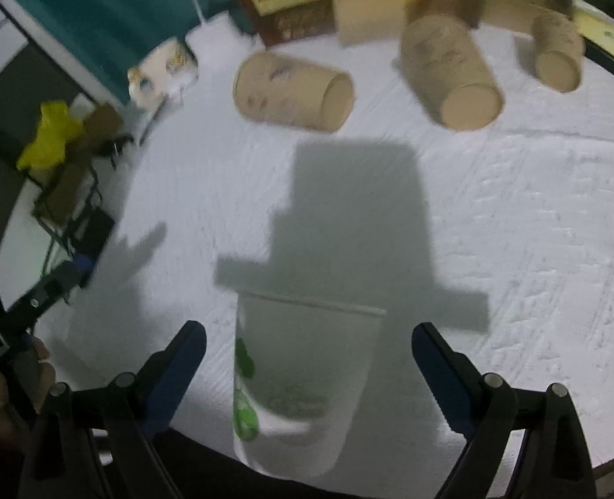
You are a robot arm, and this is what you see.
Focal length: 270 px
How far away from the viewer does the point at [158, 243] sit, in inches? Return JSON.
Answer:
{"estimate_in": 9.4}
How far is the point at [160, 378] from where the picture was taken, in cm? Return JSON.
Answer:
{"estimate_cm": 6.9}
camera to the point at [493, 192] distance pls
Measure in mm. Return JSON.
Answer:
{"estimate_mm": 148}
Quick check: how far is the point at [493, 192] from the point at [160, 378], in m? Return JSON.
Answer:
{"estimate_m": 0.205}
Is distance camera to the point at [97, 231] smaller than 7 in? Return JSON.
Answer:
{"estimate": false}
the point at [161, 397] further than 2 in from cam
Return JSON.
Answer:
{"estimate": true}
